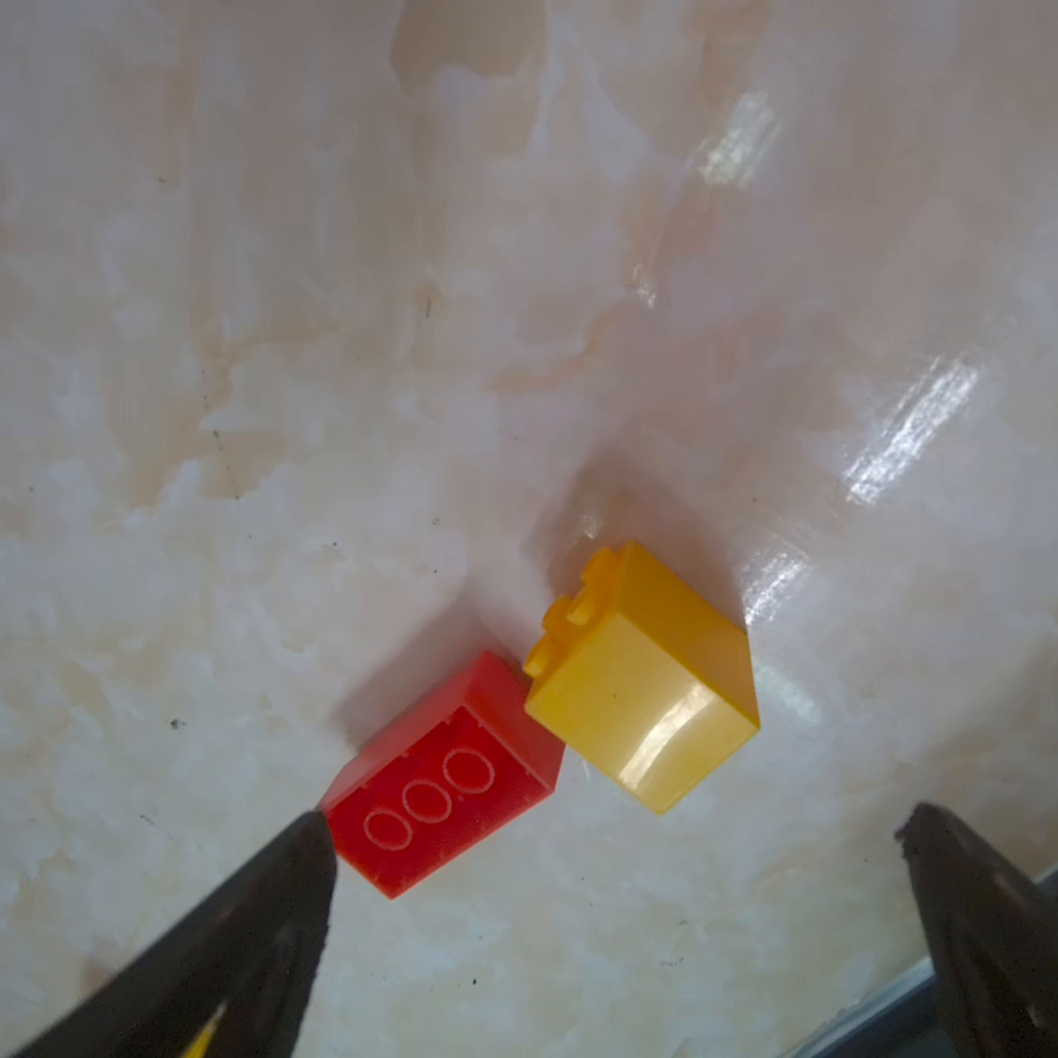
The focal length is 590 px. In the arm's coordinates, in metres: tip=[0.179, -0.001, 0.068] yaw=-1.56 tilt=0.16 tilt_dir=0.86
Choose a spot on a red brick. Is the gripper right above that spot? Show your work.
Red brick: pixel (445, 787)
Going straight down, the gripper lands at: (634, 727)
Error right in the picture ≈ -0.047 m
Error up in the picture ≈ -0.030 m
Picture right, in the arm's axes = (cos(yaw), sin(yaw)) = (cos(-1.56), sin(-1.56)) = (0.011, -1.000)
Picture up, in the arm's axes = (-sin(yaw), cos(yaw)) = (1.000, 0.011)
Move = error right × picture right + error up × picture up = -0.047 × (0.011, -1.000) + (-0.030) × (1.000, 0.011) = (-0.031, 0.047) m
New position = tip + move = (0.179, -0.001) + (-0.031, 0.047) = (0.148, 0.046) m
Distance to move = √((-0.031)² + 0.047²) = 0.056 m
Lined up (within 0.02 m)? 0.056 ≥ 0.02, so no
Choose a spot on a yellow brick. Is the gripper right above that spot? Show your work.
Yellow brick: pixel (644, 676)
Going straight down, the gripper lands at: (634, 727)
Error right in the picture ≈ 0.002 m
Error up in the picture ≈ 0.011 m
Picture right, in the arm's axes = (cos(yaw), sin(yaw)) = (cos(-1.56), sin(-1.56)) = (0.011, -1.000)
Picture up, in the arm's axes = (-sin(yaw), cos(yaw)) = (1.000, 0.011)
Move = error right × picture right + error up × picture up = 0.002 × (0.011, -1.000) + 0.011 × (1.000, 0.011) = (0.011, -0.002) m
New position = tip + move = (0.179, -0.001) + (0.011, -0.002) = (0.190, -0.003) m
Distance to move = √(0.011² + (-0.002)²) = 0.011 m
Lined up (within 0.02 m)? 0.011 < 0.02, so yes
